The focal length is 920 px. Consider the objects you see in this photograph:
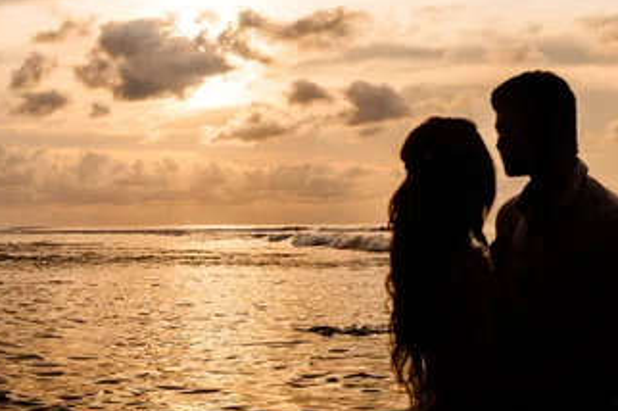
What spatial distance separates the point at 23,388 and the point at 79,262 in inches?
1573

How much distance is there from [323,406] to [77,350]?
23.4 ft

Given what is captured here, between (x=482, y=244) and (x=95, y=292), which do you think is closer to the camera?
(x=482, y=244)

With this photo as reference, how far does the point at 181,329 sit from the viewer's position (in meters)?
21.6

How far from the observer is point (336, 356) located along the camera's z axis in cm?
1709

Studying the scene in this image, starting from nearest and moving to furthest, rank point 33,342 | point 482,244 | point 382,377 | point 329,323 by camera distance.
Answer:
1. point 482,244
2. point 382,377
3. point 33,342
4. point 329,323

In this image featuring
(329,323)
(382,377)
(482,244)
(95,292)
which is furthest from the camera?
(95,292)

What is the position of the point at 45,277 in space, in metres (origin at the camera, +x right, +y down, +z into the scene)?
(-11.20, 3.07, 39.32)

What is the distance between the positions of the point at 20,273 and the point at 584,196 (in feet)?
134

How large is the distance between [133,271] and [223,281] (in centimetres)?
825

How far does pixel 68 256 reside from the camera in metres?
60.3

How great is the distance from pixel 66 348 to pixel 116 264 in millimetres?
33855

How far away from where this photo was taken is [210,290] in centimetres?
3314

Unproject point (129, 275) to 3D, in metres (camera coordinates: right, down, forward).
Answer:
(-8.09, 3.18, 41.70)

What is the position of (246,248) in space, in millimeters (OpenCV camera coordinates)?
(-5281, 3689, 78178)

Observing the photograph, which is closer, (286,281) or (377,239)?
(286,281)

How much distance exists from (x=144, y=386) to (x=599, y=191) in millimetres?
11344

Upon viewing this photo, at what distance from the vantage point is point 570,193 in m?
3.58

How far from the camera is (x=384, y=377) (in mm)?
14724

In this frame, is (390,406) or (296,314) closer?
(390,406)

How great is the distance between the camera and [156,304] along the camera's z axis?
27.9 m

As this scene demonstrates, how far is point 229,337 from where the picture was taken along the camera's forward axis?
20.1m

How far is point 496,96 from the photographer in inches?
146
